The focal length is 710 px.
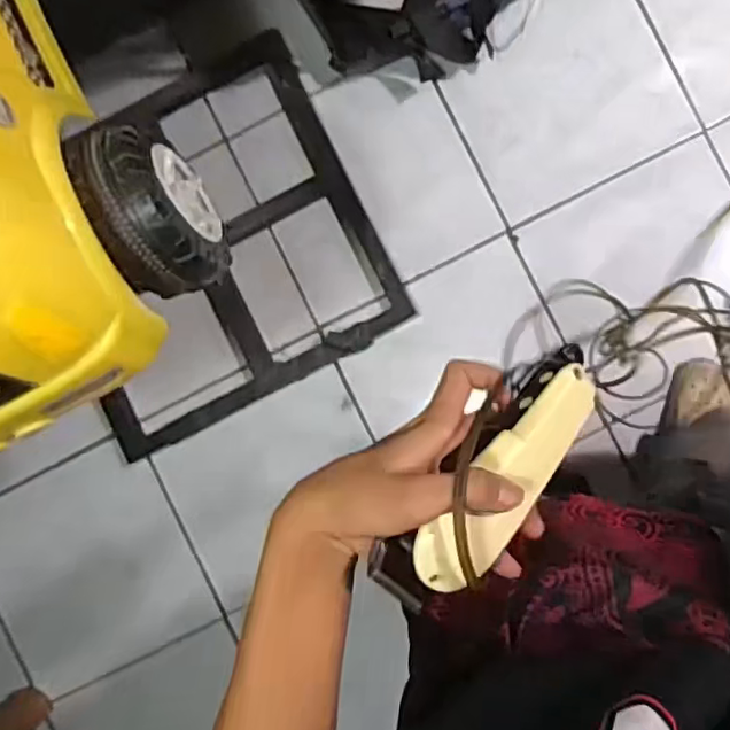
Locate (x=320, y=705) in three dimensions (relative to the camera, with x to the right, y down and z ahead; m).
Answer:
(-0.018, 0.181, 0.393)

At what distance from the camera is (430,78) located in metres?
1.269

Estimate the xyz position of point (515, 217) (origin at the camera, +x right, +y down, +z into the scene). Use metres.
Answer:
(0.290, -0.274, 1.280)

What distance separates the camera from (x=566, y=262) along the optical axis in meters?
1.260

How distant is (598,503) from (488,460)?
20.6 centimetres

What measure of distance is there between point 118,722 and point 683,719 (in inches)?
55.79

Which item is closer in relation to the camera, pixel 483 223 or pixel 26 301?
pixel 26 301

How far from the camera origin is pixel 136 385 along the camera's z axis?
4.696 feet

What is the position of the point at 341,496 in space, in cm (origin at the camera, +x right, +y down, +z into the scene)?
(-0.7, 6.6, 36.8)

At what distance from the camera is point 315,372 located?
1350mm

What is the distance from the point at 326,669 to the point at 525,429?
0.547 ft

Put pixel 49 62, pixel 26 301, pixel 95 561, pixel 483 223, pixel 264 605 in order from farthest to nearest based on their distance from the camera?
pixel 95 561 > pixel 483 223 > pixel 49 62 > pixel 26 301 > pixel 264 605

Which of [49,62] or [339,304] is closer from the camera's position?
[49,62]

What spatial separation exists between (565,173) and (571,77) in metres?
0.176

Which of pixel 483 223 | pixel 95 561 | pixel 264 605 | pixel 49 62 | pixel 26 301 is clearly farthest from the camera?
pixel 95 561

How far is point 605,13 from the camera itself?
121.9 cm

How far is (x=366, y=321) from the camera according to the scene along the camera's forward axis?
1342mm

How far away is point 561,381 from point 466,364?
2.28 inches

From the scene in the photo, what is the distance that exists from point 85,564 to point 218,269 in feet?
3.493

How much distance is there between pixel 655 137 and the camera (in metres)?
1.209

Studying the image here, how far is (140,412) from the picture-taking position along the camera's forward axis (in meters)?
1.437

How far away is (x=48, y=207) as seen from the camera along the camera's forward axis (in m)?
0.571

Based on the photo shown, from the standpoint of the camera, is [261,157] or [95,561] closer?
[261,157]
